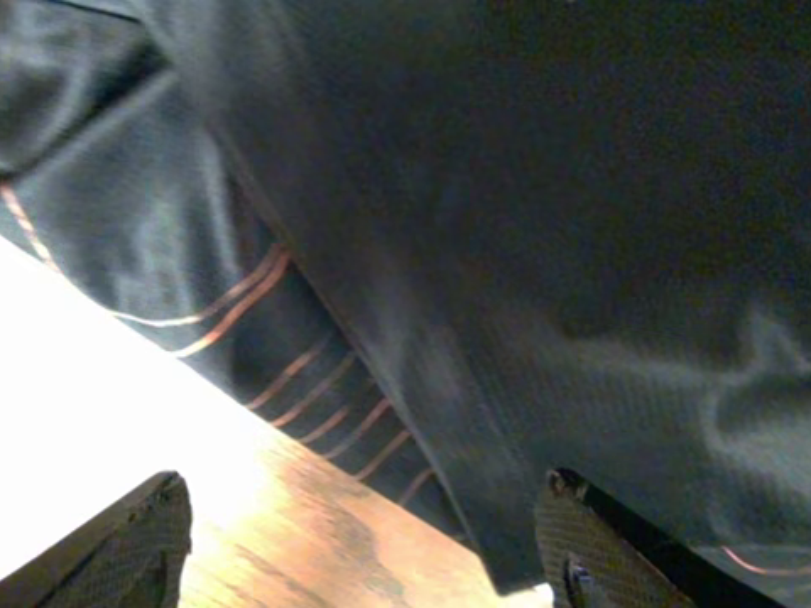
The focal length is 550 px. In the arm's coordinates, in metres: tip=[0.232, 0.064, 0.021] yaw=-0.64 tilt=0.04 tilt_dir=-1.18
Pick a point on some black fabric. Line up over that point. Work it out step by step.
Black fabric: at (570, 186)
Going straight down, the gripper lands at: (358, 382)
Gap right in the picture ≈ 0.043 m
Gap up in the picture ≈ 0.044 m
Picture right, in the arm's axes = (cos(yaw), sin(yaw)) = (cos(-0.64), sin(-0.64)) = (0.802, -0.597)
Picture up, in the arm's axes = (-sin(yaw), cos(yaw)) = (0.597, 0.802)
Move = gap right × picture right + gap up × picture up = 0.043 × (0.802, -0.597) + 0.044 × (0.597, 0.802) = (0.061, 0.010) m
New position = tip + move = (0.232, 0.064) + (0.061, 0.010) = (0.293, 0.074) m
Length of the move = √(0.061² + 0.010²) = 0.062 m
Lined up already (within 0.02 m)? 0.062 ≥ 0.02, so no
